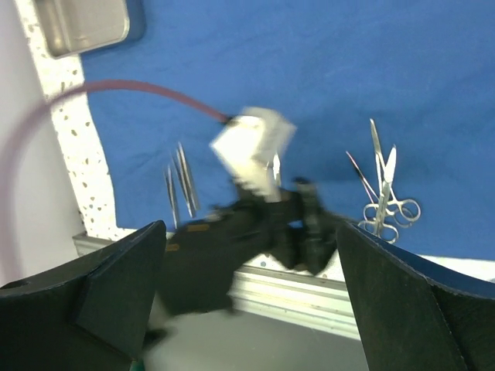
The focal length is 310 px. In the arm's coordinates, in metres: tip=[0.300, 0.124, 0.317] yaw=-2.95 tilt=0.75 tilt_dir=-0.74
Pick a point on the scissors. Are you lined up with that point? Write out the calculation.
Scissors: pixel (375, 226)
Going straight down, the gripper lands at: (363, 145)
Error right in the picture ≈ 0.027 m
Error up in the picture ≈ -0.110 m
Picture right, in the arm's axes = (cos(yaw), sin(yaw)) = (cos(-2.95), sin(-2.95)) = (-0.982, -0.190)
Picture up, in the arm's axes = (-sin(yaw), cos(yaw)) = (0.190, -0.982)
Move = error right × picture right + error up × picture up = 0.027 × (-0.982, -0.190) + (-0.110) × (0.190, -0.982) = (-0.047, 0.103) m
New position = tip + move = (0.300, 0.124) + (-0.047, 0.103) = (0.253, 0.227) m
Length of the move = √((-0.047)² + 0.103²) = 0.113 m
Lined up (within 0.02 m)? 0.113 ≥ 0.02, so no
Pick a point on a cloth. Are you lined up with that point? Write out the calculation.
Cloth: pixel (407, 65)
Going straight down, the gripper lands at: (363, 145)
Error right in the picture ≈ 0.042 m
Error up in the picture ≈ 0.097 m
Picture right, in the arm's axes = (cos(yaw), sin(yaw)) = (cos(-2.95), sin(-2.95)) = (-0.982, -0.190)
Picture up, in the arm's axes = (-sin(yaw), cos(yaw)) = (0.190, -0.982)
Move = error right × picture right + error up × picture up = 0.042 × (-0.982, -0.190) + 0.097 × (0.190, -0.982) = (-0.023, -0.103) m
New position = tip + move = (0.300, 0.124) + (-0.023, -0.103) = (0.277, 0.021) m
Length of the move = √((-0.023)² + (-0.103)²) = 0.106 m
Lined up (within 0.02 m)? 0.106 ≥ 0.02, so no
